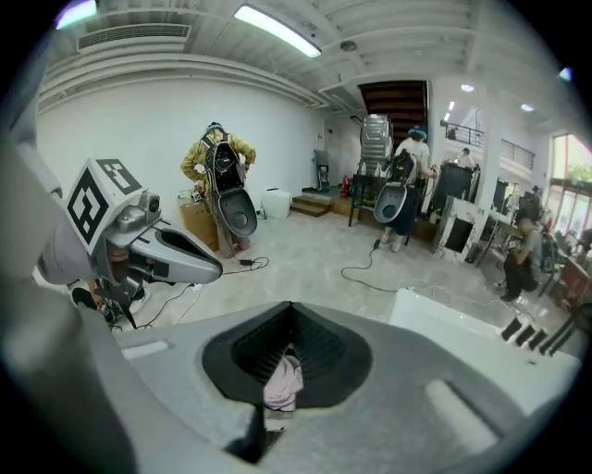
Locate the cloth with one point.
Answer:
(282, 381)

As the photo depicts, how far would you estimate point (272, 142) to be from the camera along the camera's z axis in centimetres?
246.5

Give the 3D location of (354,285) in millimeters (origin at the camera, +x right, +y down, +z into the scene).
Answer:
(547, 460, 1138)

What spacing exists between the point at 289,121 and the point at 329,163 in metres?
1.88

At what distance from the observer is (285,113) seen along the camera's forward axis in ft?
7.87

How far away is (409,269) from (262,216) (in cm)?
250.6

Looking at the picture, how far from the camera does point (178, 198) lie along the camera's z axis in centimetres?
164.0

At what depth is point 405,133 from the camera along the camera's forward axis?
2.30 meters

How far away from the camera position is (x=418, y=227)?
184.4 cm

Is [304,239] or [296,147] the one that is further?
[296,147]

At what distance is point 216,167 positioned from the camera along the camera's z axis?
3.414 ft

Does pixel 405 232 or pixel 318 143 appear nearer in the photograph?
pixel 405 232

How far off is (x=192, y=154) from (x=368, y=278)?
77.95 inches

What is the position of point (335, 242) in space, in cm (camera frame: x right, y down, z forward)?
(56.6, 11.2, 182.5)

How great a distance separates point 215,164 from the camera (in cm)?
101.4

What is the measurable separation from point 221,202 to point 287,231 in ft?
3.78

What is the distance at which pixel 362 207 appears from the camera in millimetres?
2106

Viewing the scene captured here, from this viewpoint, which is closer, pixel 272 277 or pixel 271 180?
pixel 272 277
